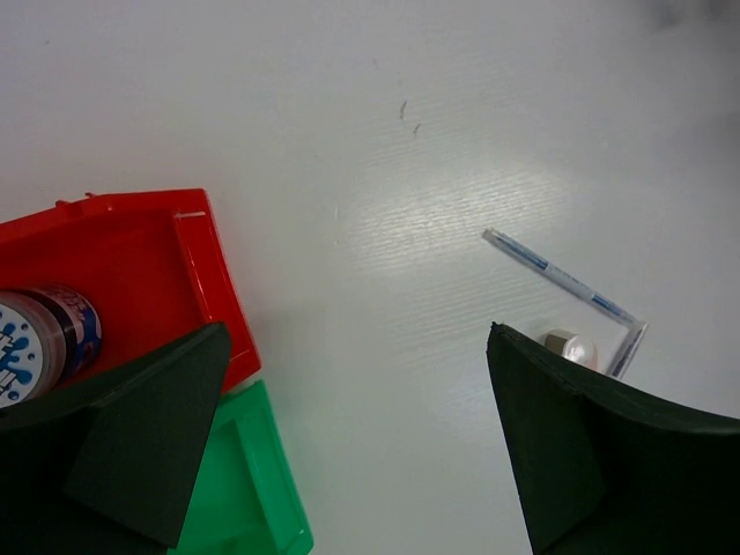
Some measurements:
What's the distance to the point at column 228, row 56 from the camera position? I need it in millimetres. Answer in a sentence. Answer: The camera is separated from the point at column 228, row 56 by 301 millimetres.
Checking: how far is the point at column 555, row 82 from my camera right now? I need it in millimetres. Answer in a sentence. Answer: The point at column 555, row 82 lies at roughly 346 millimetres from the camera.
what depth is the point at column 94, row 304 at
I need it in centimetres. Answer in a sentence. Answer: The estimated depth of the point at column 94, row 304 from the camera is 29.3 centimetres.
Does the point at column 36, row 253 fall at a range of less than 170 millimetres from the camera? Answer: no
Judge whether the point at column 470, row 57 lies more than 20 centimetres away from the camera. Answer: yes
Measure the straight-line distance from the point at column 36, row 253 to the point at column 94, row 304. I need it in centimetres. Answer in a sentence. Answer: The point at column 36, row 253 and the point at column 94, row 304 sit about 4.8 centimetres from each other.
